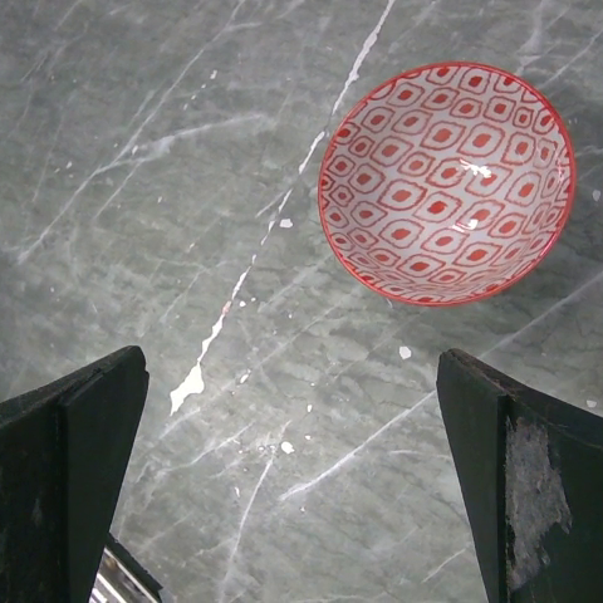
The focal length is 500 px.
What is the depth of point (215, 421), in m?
0.327
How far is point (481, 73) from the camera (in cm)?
22.9
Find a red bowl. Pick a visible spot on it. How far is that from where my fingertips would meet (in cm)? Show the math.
Where the fingertips would meet: at (299, 353), depth ~ 14.9 cm
Red bowl: at (449, 182), depth ~ 27.5 cm
Ahead = object depth - fingertip depth = 27.5 - 14.9 = 12.6 cm
Right of the fingertips ~ 8.1 cm
Down from the fingertips ~ -8.1 cm
Distance = sqrt(ahead**2 + right**2 + down**2) = sqrt(12.6**2 + 8.1**2 + (-8.1)**2) = 17.0 cm
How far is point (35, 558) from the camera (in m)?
0.086
